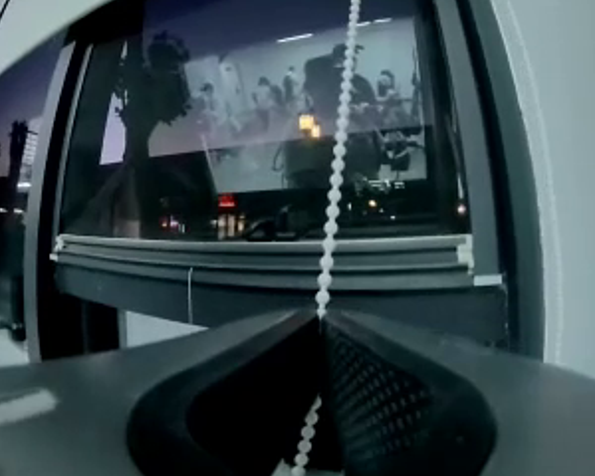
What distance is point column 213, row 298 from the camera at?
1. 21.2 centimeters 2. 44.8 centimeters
2. 44.8 centimeters
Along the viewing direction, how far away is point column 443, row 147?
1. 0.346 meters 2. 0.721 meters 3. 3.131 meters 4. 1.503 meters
1. 0.346 meters
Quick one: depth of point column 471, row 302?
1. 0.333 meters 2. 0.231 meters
1. 0.333 meters
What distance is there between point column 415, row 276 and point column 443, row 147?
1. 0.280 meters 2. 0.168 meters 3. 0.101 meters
2. 0.168 meters
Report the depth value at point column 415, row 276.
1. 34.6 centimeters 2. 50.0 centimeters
1. 34.6 centimeters
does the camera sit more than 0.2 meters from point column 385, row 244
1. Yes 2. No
1. Yes
